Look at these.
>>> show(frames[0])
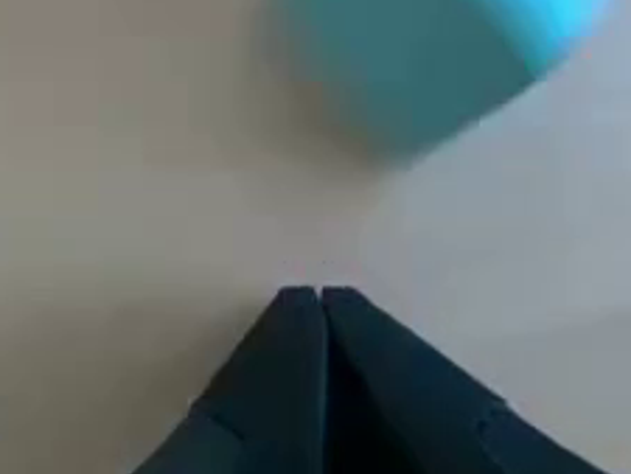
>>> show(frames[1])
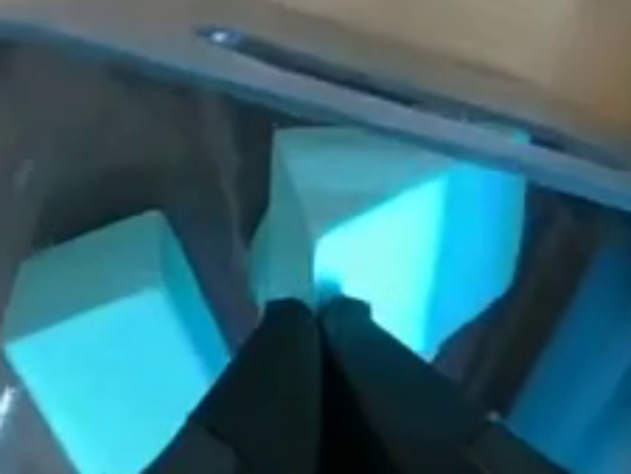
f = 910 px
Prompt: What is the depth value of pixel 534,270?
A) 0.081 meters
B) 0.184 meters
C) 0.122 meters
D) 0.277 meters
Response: B)

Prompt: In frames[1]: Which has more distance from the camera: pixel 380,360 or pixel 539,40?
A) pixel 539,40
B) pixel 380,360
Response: A)

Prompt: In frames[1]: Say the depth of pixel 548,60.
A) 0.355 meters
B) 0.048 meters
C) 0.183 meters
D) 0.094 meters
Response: C)

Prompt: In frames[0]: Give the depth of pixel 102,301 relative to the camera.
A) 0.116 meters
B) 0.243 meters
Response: A)

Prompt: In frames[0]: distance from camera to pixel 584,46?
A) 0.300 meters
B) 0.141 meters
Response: B)

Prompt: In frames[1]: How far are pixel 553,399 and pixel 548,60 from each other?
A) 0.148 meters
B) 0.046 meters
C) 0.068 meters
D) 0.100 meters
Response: C)

